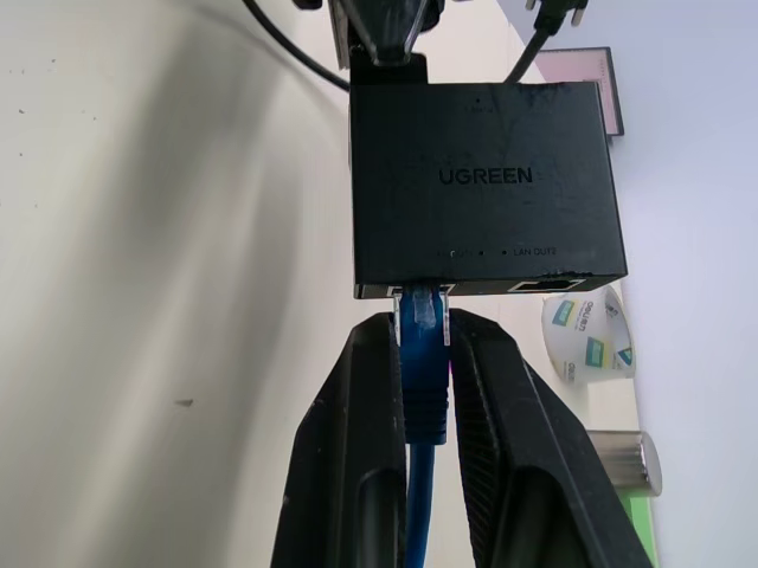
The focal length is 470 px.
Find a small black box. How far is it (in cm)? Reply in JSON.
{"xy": [486, 195], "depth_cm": 10.1}
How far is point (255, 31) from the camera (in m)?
0.244
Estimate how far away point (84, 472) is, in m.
0.142
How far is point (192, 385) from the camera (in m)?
0.175
